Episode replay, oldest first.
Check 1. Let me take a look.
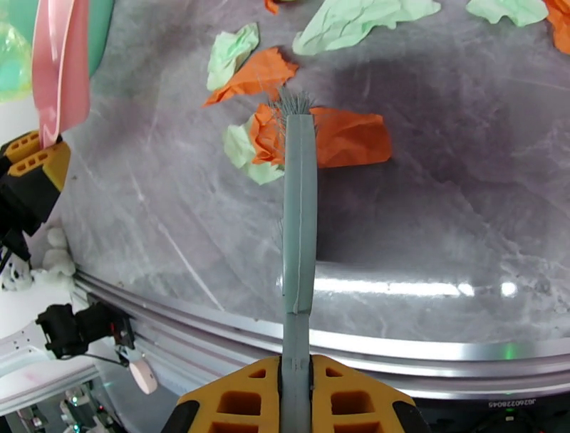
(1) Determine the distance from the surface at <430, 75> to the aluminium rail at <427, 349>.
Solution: Roughly 0.182 m in a straight line.
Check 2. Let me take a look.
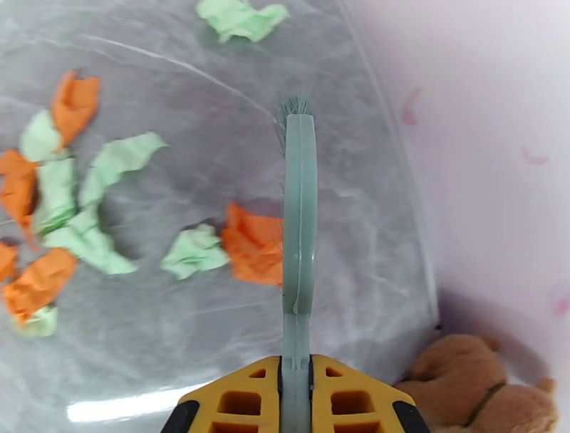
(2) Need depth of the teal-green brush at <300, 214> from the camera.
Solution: Looks like 0.080 m.
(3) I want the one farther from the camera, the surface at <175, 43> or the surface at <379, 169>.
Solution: Farther: the surface at <379, 169>
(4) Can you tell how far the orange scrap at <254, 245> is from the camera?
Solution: The depth is 0.237 m.
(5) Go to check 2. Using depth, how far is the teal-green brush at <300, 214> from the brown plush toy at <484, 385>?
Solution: About 0.305 m apart.
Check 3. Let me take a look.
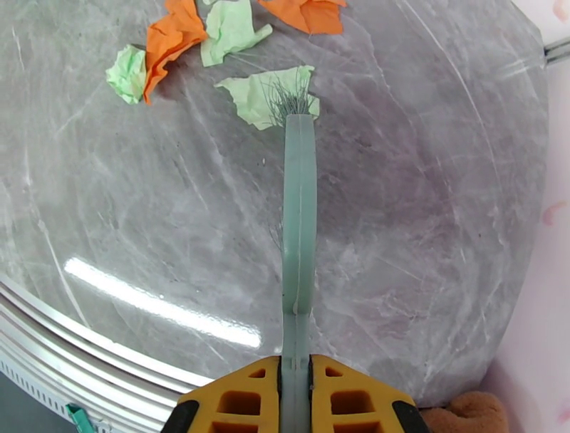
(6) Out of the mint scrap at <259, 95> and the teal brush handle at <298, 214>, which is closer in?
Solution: It's the teal brush handle.
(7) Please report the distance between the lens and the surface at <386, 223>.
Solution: I'd estimate 0.279 m.
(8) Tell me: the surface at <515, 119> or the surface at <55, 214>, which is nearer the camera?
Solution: That would be the surface at <55, 214>.
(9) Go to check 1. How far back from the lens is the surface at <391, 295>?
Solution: Its depth is about 0.191 m.
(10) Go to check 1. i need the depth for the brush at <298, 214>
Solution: I'd estimate 0.083 m.
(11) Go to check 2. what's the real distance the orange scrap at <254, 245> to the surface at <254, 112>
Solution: 0.137 m
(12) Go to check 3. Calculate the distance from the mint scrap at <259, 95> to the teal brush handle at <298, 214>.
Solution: Looks like 0.204 m.
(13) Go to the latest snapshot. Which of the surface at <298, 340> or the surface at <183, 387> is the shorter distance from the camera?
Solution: That's the surface at <298, 340>.
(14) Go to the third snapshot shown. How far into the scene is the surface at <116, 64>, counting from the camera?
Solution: Depth: 0.211 m.
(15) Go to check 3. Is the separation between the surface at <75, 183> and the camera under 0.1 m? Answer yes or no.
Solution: no
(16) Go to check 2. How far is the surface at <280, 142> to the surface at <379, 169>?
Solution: About 0.119 m, straight-line.
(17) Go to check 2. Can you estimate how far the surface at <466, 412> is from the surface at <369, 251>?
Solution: Estimated: 0.215 m.
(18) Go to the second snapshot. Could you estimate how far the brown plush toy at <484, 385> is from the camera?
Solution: Depth: 0.224 m.
